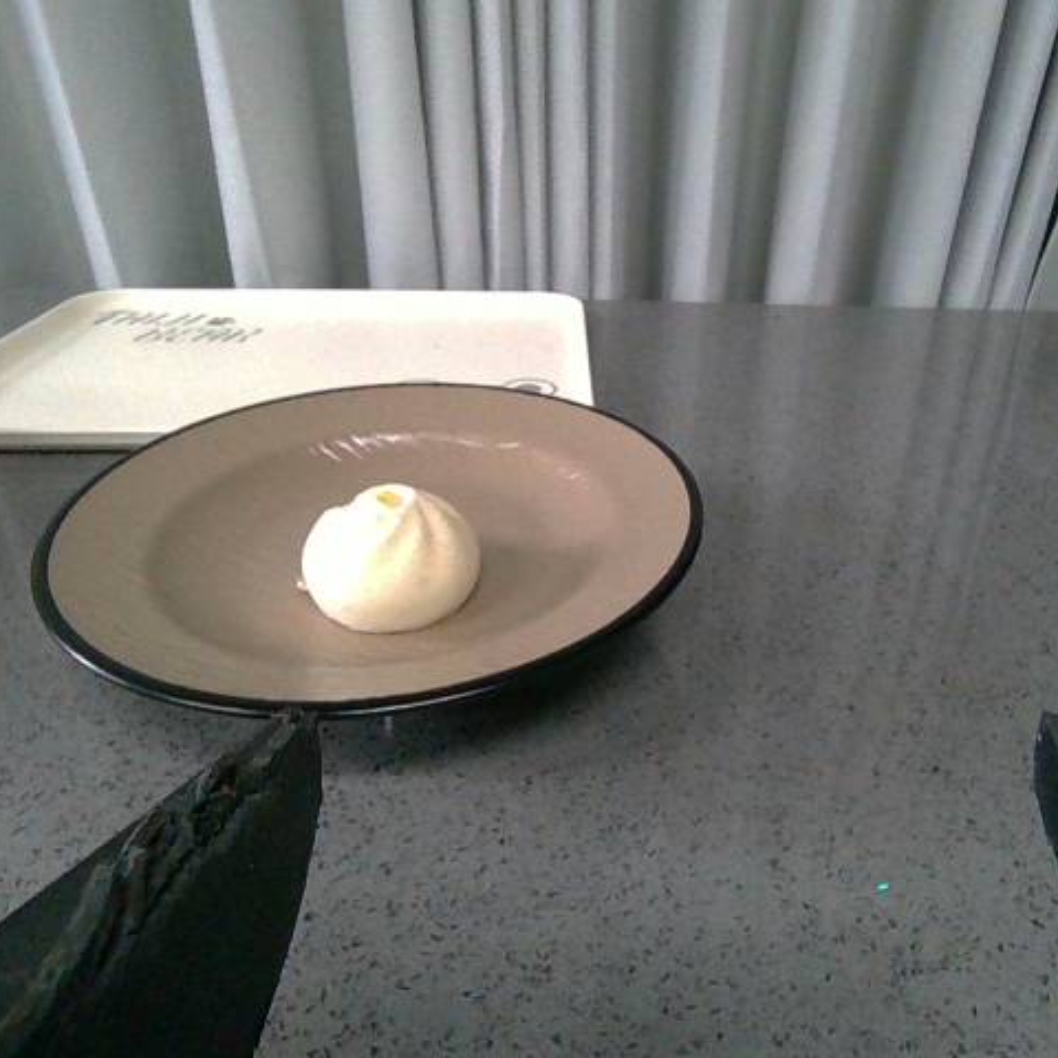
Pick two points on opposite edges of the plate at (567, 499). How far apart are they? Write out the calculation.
True size: about 21.0 cm
Edge pixels: (31, 580), (700, 519)
Size in the image = sqrt((700 - 31)^2 + (580 - 519)^2) = 672 px
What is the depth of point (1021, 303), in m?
0.73
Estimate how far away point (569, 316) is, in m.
0.66
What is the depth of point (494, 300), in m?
0.67
